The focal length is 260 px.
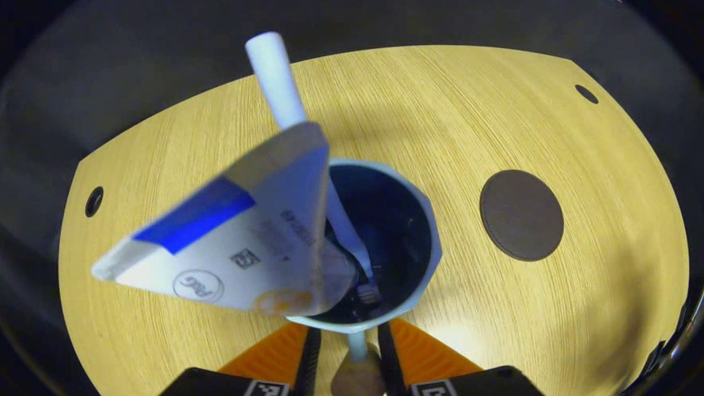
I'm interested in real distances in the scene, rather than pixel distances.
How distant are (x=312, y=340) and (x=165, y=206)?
0.299 m

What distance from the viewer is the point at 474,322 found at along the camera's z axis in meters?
0.199

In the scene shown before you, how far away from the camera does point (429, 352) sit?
0.087 m

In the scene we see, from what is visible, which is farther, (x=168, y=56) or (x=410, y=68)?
(x=410, y=68)

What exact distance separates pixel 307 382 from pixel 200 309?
22.2 cm

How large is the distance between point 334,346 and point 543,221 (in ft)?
0.905

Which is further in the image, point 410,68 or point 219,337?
point 410,68

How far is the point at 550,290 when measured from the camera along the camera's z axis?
199 millimetres

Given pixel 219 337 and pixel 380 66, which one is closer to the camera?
pixel 219 337

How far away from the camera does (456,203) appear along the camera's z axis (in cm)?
25.3

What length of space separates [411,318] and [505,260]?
12.0 cm

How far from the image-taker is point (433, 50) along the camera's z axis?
1.158 feet

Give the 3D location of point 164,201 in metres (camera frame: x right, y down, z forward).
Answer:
(-0.257, 0.002, 0.280)

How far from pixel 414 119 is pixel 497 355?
32.7 centimetres

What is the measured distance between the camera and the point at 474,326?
0.197 metres

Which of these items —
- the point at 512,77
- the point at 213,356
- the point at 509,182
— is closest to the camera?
the point at 213,356

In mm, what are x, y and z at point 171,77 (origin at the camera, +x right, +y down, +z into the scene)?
(-244, -195, 243)

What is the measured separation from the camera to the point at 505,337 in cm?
18.6

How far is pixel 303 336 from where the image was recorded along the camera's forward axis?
0.106 meters

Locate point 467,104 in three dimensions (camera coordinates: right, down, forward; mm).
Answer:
(165, -153, 312)

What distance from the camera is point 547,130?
290mm

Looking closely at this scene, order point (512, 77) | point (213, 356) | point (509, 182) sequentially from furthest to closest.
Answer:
1. point (512, 77)
2. point (509, 182)
3. point (213, 356)

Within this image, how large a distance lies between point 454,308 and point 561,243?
16.5 centimetres
